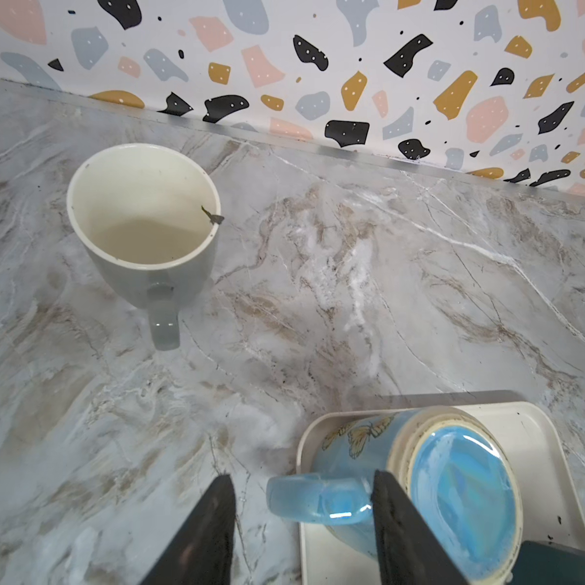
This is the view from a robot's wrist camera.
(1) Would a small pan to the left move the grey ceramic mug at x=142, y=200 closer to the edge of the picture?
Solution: no
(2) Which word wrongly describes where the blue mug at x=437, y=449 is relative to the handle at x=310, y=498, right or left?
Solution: left
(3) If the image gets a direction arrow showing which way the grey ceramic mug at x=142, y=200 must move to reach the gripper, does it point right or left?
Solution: right
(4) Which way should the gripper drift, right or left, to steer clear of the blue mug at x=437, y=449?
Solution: left
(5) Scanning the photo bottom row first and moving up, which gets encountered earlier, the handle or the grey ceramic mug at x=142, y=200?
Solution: the handle
